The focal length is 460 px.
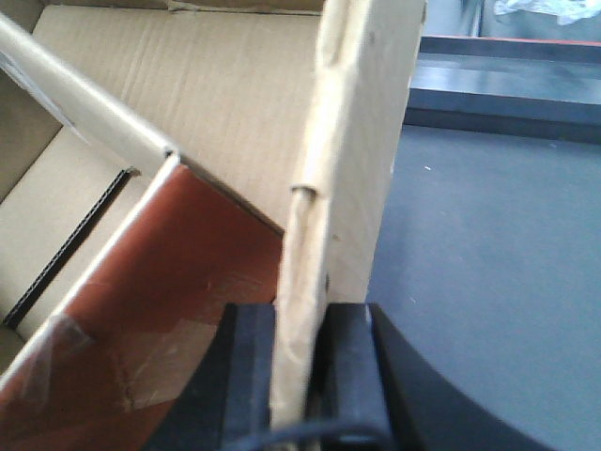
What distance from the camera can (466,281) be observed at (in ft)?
2.028

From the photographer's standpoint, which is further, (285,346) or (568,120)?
(568,120)

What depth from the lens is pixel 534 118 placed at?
2.370 feet

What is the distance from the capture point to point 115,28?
35.5 cm

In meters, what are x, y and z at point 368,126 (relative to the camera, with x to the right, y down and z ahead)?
(0.017, -0.021, 0.116)

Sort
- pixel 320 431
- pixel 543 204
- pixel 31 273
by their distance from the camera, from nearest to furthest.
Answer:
pixel 320 431 < pixel 31 273 < pixel 543 204

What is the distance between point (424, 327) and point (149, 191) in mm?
524

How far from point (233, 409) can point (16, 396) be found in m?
0.071

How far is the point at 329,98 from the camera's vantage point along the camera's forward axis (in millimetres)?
91

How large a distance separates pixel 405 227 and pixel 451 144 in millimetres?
189

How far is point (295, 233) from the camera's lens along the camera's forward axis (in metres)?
0.086

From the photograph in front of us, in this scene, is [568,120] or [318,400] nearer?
[318,400]

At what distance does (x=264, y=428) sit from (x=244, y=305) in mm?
33

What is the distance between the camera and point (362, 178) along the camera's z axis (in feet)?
0.402

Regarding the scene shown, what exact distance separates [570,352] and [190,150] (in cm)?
47.7

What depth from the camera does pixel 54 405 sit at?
4.92 inches

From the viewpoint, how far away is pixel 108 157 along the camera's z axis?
1.119 ft

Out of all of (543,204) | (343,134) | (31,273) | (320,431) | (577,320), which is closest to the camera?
(320,431)

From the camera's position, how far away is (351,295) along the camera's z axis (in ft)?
0.444

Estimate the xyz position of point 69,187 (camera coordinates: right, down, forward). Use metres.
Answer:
(-0.167, -0.017, 0.340)

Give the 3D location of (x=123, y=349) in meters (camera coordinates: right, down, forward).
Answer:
(-0.051, 0.040, 0.135)

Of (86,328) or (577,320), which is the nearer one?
(86,328)

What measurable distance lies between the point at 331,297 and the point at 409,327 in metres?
0.514
